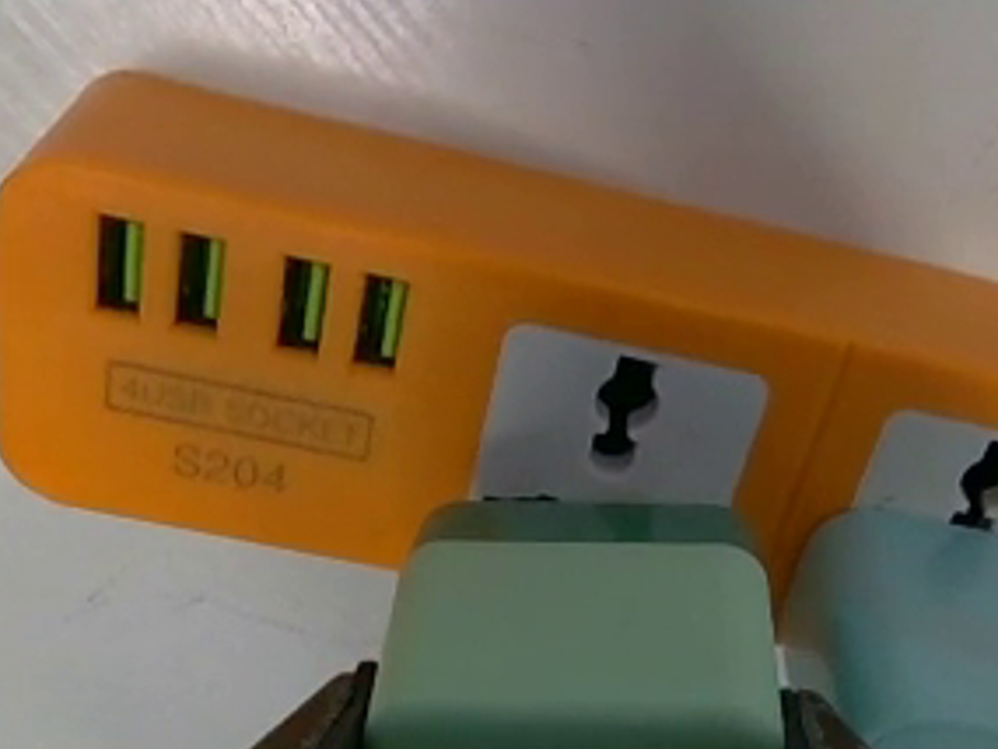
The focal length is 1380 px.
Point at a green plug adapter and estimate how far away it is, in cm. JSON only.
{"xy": [572, 715], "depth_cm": 12.5}
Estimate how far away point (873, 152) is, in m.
0.186
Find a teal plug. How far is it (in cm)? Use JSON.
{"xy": [971, 649], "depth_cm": 16.0}
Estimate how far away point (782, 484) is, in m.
0.180
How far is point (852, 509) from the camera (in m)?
0.182
